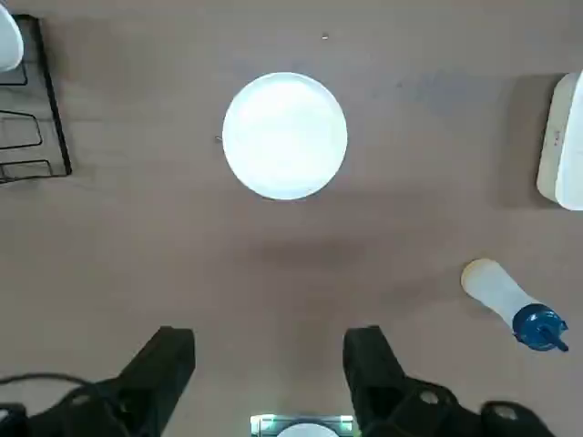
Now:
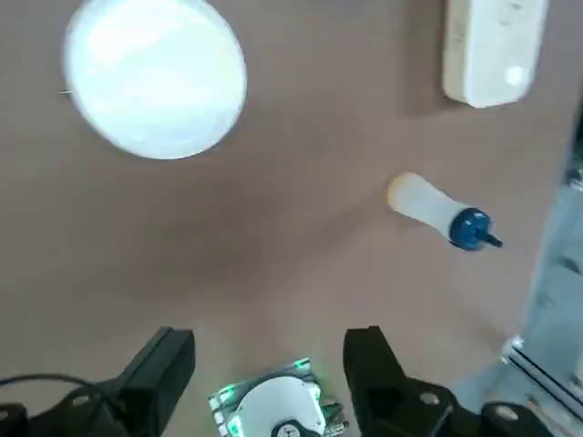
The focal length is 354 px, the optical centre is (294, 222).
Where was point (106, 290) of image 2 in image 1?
[199, 291]
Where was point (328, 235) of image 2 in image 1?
[395, 299]
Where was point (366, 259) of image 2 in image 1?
[430, 334]
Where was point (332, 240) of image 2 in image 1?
[397, 305]
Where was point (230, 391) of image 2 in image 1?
[272, 421]
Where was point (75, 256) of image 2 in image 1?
[187, 256]
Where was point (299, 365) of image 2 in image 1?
[342, 422]
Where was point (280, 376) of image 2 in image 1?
[319, 424]
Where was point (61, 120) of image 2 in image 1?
[209, 157]
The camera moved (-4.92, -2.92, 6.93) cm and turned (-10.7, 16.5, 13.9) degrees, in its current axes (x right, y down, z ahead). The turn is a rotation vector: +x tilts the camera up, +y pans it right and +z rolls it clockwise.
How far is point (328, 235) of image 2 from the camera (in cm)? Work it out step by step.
In image 1: (395, 299)
Lens distortion: small
Without the rotation = (395, 299) rotated by (10.7, -16.5, -13.9) degrees = (297, 217)
Parallax in x = 297 − 328 = -31 px
Pixels from centre = 297 − 294 = 3 px
Depth = (focal length × move right − pixels from centre × move ahead) ÷ parallax = (354 × (-4.92) − 3 × 6.93) ÷ (-31) = (-1741.68 − 20.79) ÷ (-31) = -1762.47 ÷ (-31) = 56.9 cm
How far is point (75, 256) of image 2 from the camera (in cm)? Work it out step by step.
In image 1: (187, 256)
Lens distortion: small
Without the rotation = (187, 256) rotated by (10.7, -16.5, -13.9) degrees = (69, 232)
Parallax in y = 232 − 256 = -24 px
Pixels from centre = 232 − 222 = 10 px
Depth = (focal length × move down − pixels from centre × move ahead) ÷ parallax = (354 × (-2.92) − 10 × 6.93) ÷ (-24) = (-1033.68 − 69.3) ÷ (-24) = -1102.98 ÷ (-24) = 46.0 cm
